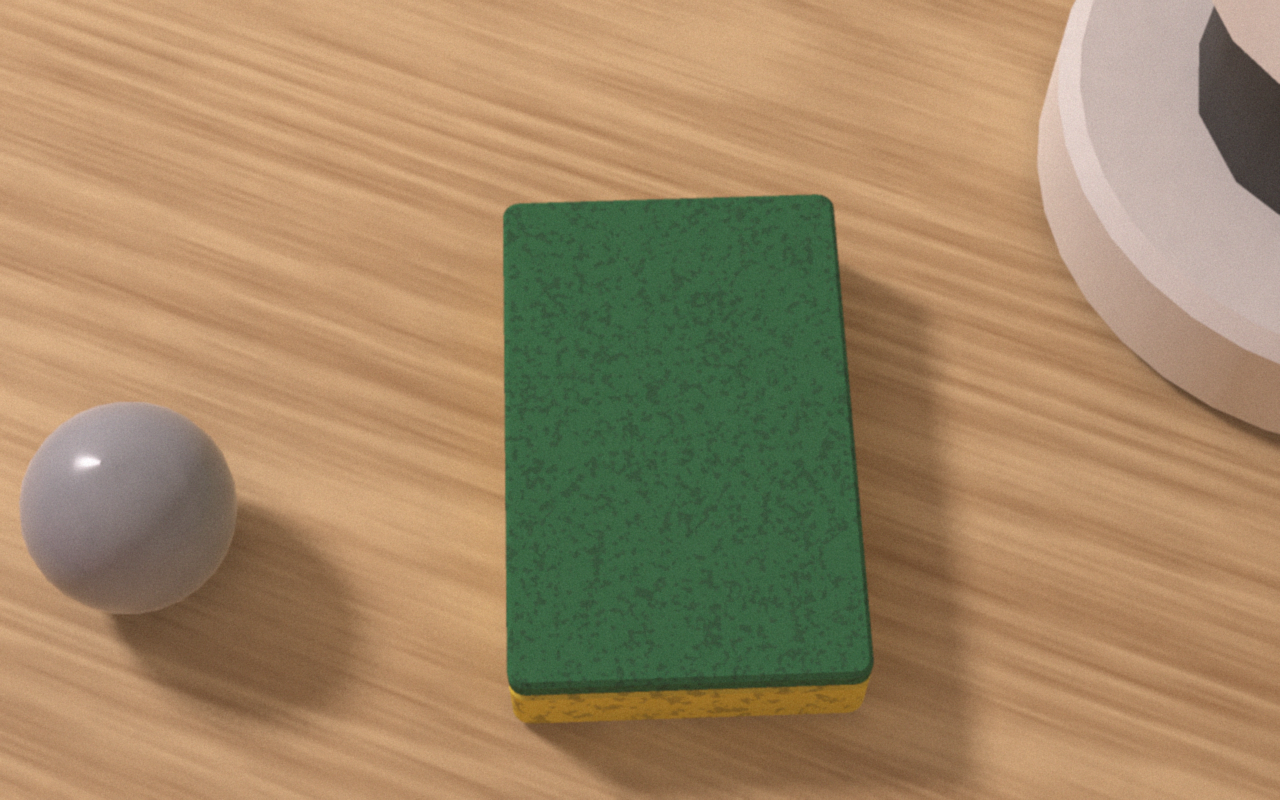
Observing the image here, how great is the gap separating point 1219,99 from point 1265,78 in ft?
0.074

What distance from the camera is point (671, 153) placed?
497 mm

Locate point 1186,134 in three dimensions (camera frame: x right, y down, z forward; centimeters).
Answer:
(11.6, -5.6, 45.8)

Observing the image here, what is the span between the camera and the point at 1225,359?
44.7cm

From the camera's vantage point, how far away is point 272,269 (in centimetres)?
48.4

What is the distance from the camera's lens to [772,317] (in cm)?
45.0

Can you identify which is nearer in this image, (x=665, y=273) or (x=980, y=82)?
(x=665, y=273)

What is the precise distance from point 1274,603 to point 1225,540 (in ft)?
0.054

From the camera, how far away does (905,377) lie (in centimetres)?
47.2

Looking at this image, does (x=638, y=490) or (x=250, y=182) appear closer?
(x=638, y=490)

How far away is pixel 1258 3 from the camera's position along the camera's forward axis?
0.383 m

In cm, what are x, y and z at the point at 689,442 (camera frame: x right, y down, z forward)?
(1.0, 0.9, 43.8)

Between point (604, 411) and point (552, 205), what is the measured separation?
51 millimetres

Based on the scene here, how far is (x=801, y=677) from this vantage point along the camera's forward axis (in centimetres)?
41.6

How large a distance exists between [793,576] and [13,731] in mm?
161

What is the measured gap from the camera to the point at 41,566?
16.68 inches

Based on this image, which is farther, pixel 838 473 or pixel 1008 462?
pixel 1008 462
